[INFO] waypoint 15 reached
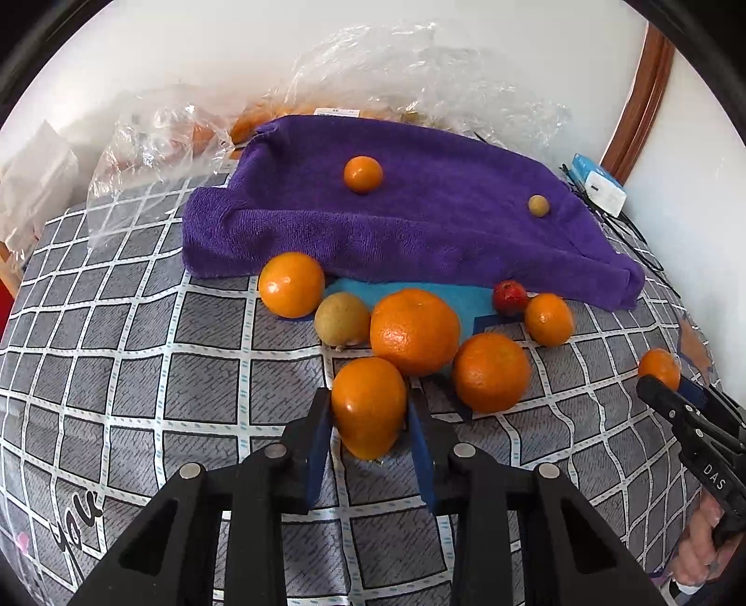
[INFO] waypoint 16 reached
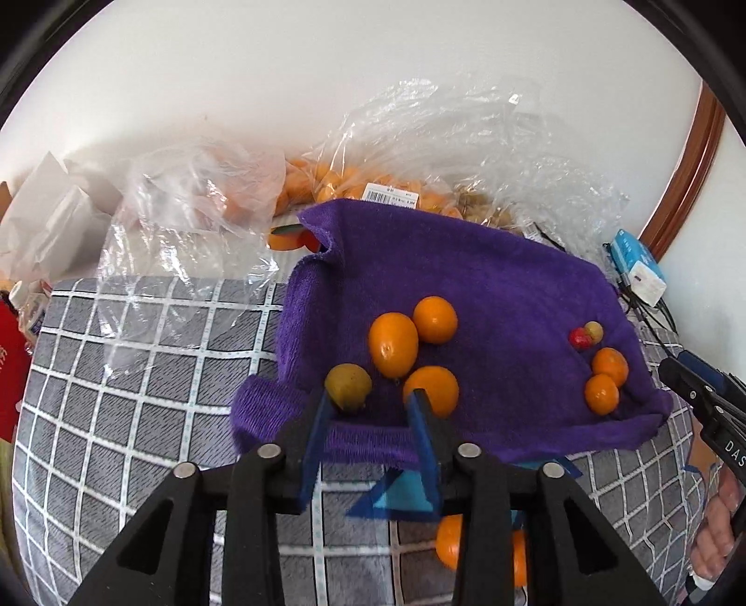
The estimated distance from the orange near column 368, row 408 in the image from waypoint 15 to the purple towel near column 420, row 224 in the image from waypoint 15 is 10.3 cm.
